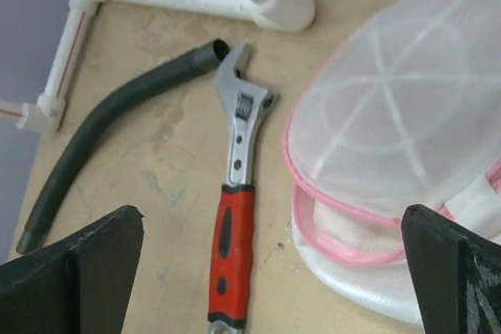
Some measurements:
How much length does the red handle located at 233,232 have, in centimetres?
I'd say 10.4 centimetres.
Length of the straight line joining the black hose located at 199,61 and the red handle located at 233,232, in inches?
~6.3 inches
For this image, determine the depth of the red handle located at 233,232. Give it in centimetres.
About 34.8 centimetres from the camera.
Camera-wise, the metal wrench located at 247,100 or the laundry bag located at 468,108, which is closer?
The laundry bag is closer.
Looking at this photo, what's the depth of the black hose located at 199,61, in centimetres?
Estimated at 40.4 centimetres.
